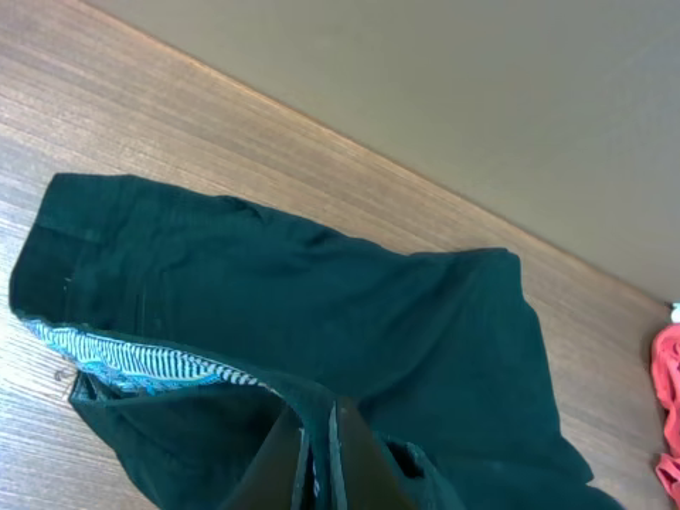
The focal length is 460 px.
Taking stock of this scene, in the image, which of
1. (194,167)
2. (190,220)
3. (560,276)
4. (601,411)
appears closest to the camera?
(190,220)

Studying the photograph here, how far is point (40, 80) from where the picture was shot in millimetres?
417

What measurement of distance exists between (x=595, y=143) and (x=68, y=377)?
536mm

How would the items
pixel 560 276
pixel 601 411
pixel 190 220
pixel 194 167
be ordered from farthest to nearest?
pixel 560 276, pixel 601 411, pixel 194 167, pixel 190 220

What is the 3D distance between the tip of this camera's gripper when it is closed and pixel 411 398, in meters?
0.359

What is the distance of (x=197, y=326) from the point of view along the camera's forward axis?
376mm

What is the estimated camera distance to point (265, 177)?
478 mm

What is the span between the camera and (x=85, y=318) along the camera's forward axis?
33.9cm

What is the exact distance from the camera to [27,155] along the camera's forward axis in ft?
1.245

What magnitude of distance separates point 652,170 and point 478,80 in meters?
0.221

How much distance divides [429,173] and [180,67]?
1.042ft

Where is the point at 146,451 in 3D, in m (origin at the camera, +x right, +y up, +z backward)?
(-0.132, -0.134, -0.307)

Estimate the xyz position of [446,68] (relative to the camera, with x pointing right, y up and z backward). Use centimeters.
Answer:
(10.6, 18.5, -45.8)

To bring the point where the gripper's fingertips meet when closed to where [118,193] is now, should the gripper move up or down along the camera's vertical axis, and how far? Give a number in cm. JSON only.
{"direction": "up", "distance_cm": 8.8}

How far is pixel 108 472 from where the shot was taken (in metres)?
0.303

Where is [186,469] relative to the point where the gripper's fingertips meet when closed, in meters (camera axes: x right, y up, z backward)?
(-0.100, -0.111, -0.211)

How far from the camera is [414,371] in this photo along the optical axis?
0.443m

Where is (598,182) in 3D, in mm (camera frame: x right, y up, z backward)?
(296, 84, -533)

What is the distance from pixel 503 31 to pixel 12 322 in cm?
46.6

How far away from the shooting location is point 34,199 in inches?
14.37

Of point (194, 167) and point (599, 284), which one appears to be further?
point (599, 284)

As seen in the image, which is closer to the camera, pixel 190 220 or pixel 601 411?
pixel 190 220

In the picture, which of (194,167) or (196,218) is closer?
(196,218)

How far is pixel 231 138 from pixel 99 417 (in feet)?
0.975

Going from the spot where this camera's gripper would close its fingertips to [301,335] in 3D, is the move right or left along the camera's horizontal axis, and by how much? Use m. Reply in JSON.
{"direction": "left", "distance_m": 0.031}

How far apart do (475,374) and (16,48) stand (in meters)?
0.549

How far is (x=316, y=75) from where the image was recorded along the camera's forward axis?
498 mm
